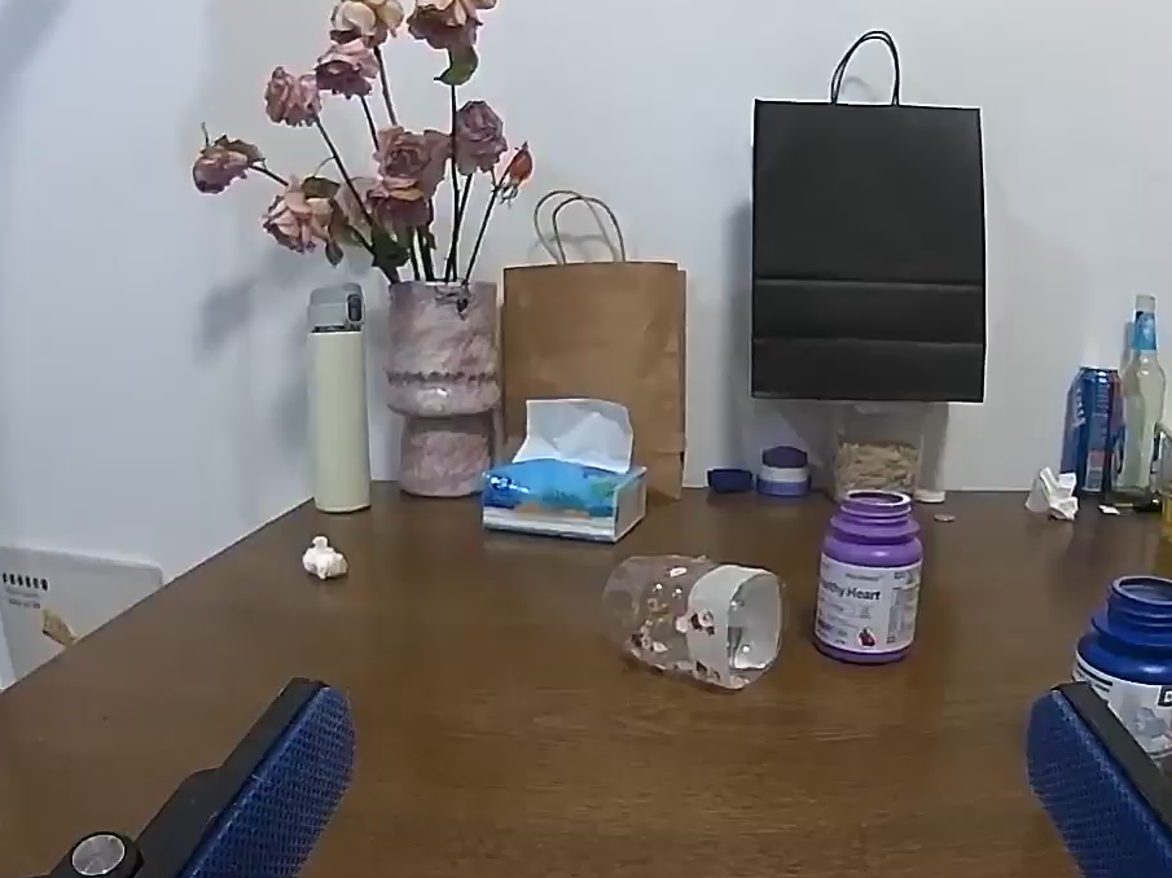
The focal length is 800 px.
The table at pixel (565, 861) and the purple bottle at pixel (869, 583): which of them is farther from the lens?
the purple bottle

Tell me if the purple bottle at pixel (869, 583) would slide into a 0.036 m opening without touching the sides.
no

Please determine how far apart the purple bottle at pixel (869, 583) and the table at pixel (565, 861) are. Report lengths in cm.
25.2 cm

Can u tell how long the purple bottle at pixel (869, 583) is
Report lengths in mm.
109 mm

